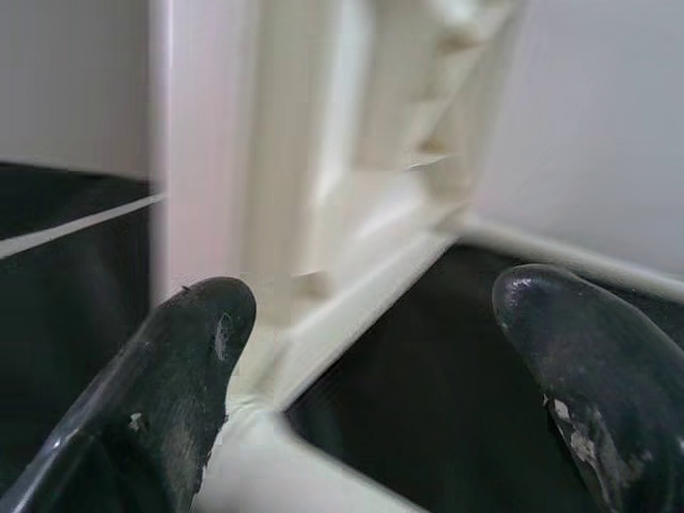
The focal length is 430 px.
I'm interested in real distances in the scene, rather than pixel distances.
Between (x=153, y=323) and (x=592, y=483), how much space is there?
0.077 meters

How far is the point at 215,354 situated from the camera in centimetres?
7.7

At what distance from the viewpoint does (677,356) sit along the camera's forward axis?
0.201ft

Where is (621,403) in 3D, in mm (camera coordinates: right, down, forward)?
(42, 23, 64)

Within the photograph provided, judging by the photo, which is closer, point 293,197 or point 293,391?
point 293,197

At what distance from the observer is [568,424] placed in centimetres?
7.5

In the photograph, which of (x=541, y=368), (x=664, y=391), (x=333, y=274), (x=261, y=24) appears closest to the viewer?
(x=664, y=391)

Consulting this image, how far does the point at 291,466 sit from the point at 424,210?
293 millimetres

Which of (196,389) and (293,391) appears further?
(293,391)

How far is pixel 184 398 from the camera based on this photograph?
0.220 ft

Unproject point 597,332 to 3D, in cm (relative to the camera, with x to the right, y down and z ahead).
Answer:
(4.2, 1.4, 7.1)

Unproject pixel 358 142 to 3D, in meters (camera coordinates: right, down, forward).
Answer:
(0.008, -0.059, 0.241)

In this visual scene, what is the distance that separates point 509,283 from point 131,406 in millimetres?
78

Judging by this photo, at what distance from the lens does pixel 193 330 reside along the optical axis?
2.87 inches

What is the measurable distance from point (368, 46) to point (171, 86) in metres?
0.115

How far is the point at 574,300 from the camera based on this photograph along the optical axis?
7.8cm

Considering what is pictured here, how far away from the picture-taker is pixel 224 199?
15.9 centimetres

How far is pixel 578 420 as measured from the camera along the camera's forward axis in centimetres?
7.2

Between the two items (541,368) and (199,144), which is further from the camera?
(199,144)

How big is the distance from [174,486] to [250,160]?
118 mm

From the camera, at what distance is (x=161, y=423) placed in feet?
0.204

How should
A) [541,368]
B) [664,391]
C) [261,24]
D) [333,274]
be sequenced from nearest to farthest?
[664,391] < [541,368] < [261,24] < [333,274]
